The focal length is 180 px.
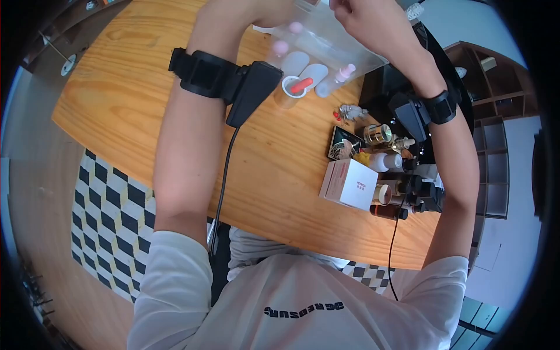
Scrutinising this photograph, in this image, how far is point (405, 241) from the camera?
40.2 cm

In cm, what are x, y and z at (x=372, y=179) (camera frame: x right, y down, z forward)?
(17.4, 0.9, 28.0)

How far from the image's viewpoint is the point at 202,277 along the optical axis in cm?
16.6

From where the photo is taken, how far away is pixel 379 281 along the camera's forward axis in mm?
1397

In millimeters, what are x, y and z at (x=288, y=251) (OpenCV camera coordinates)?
(47, 219, 481)

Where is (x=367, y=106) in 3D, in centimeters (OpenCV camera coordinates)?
(22.5, -16.3, 36.1)

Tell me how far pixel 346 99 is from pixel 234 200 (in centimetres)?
31.9

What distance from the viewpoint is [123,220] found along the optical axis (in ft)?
2.777

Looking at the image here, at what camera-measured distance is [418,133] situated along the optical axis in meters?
0.172

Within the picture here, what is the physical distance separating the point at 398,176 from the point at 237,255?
1.597 ft

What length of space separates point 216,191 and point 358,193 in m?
0.234

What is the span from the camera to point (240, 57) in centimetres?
29.8

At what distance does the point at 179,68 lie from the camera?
114mm

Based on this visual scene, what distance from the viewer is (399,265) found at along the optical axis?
1.317 ft

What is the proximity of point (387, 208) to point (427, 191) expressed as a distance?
0.138 m

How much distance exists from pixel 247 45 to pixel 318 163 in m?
0.296

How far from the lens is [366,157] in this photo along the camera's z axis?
1.009ft
